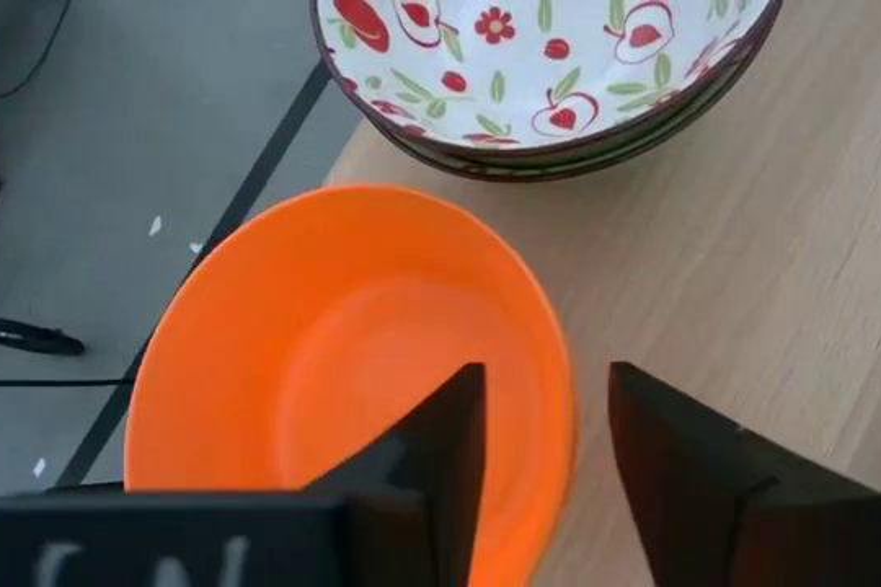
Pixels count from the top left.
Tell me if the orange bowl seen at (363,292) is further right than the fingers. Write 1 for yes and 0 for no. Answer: 0
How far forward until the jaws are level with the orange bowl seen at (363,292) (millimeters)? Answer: 66 mm.
